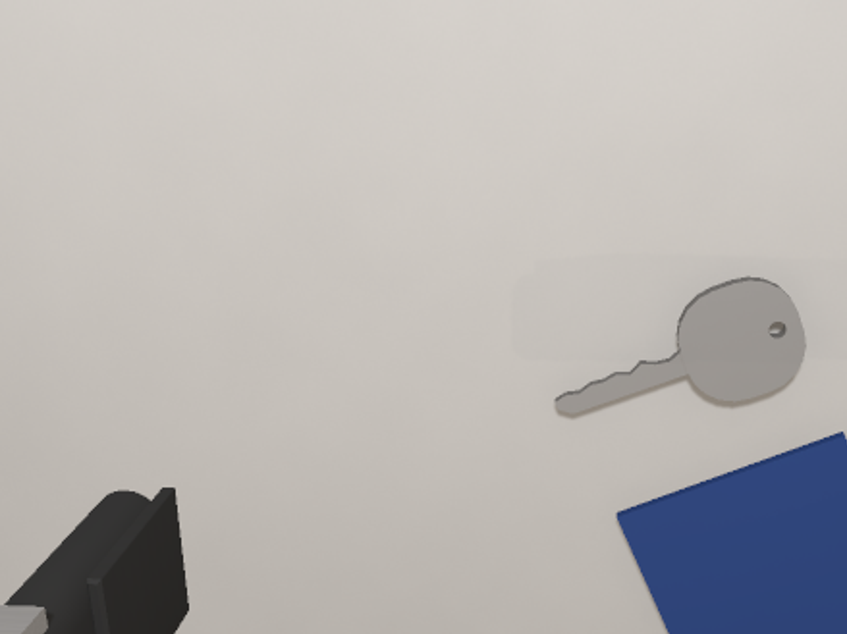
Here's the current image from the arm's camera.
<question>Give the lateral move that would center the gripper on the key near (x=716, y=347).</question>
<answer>right: 3.7 cm</answer>
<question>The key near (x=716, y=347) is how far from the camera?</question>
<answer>approx. 22.0 cm</answer>
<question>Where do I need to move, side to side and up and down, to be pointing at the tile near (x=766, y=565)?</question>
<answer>right: 5.4 cm; down: 5.8 cm</answer>
